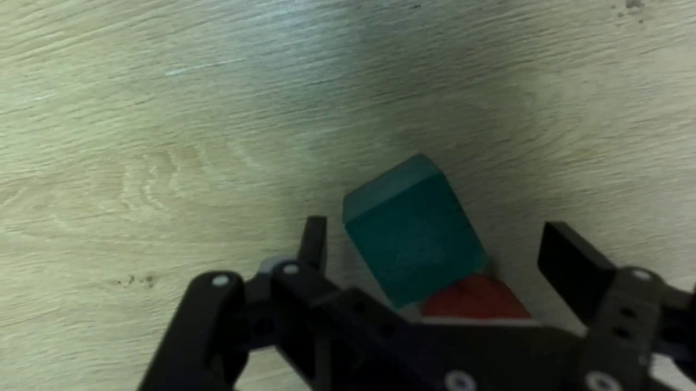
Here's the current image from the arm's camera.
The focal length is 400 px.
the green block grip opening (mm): 48
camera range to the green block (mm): 173
